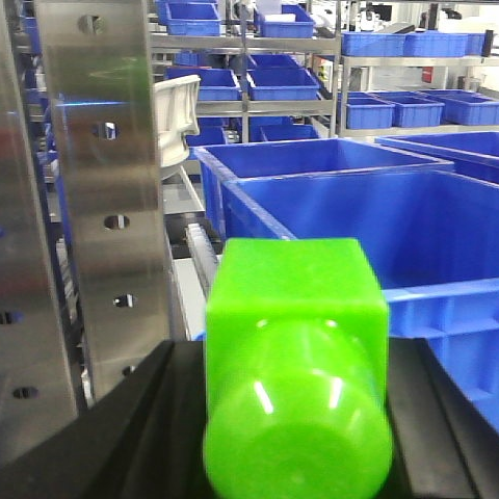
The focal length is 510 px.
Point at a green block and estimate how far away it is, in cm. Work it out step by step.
Location: (297, 311)
Edge pixels: (206, 369), (386, 369)
Size in pixels = 386 - 206 = 180 px
True size ≈ 3.2 cm
Distance from the camera = focal length · true size / size in pixels = 510 · 3.2 / 180 = 9.1 cm
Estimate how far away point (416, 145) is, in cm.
106.4
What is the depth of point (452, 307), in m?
0.305
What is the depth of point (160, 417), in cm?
9.2
